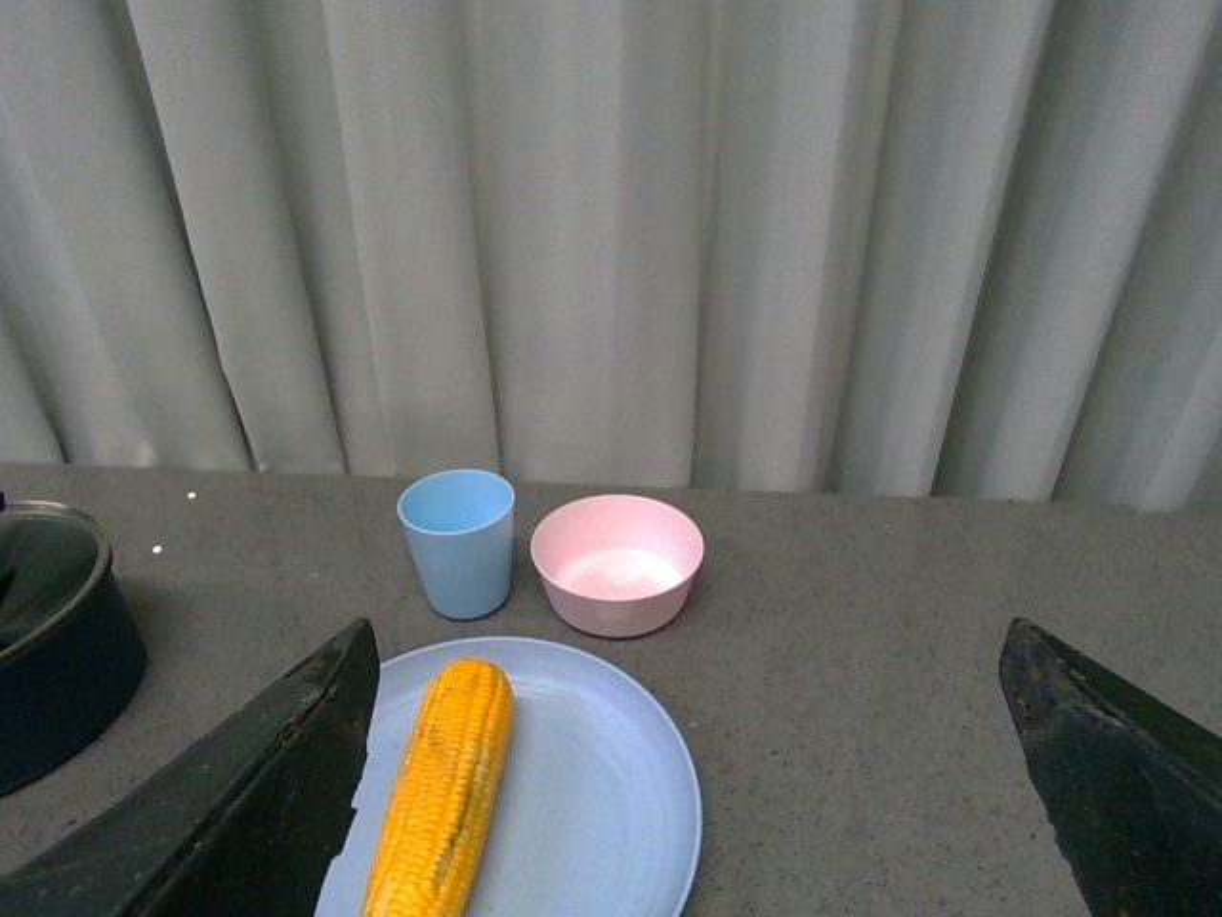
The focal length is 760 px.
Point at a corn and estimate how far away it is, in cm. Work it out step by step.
Location: (434, 830)
Edge pixels: (398, 781), (491, 806)
Apparent size = sqrt((491 - 398)^2 + (806 - 781)^2) = 96 px
Physical size: about 4.6 cm
Distance from the camera = focal length * physical size / apparent size = 760 * 4.6 / 96 = 36.4 cm
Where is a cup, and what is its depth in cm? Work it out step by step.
Location: (455, 514)
Edge pixels: (456, 470), (456, 618)
Apparent size = 618 - 470 = 148 px
Physical size: about 10.3 cm
Distance from the camera = focal length * physical size / apparent size = 760 * 10.3 / 148 = 52.9 cm
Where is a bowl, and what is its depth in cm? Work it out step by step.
Location: (617, 558)
Edge pixels: (535, 566), (697, 566)
Apparent size = 697 - 535 = 162 px
Physical size: about 11.4 cm
Distance from the camera = focal length * physical size / apparent size = 760 * 11.4 / 162 = 53.5 cm
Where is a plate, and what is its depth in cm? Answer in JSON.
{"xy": [596, 820], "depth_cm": 39.1}
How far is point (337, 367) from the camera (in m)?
0.659
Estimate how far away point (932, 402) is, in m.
0.628
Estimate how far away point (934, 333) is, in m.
0.600
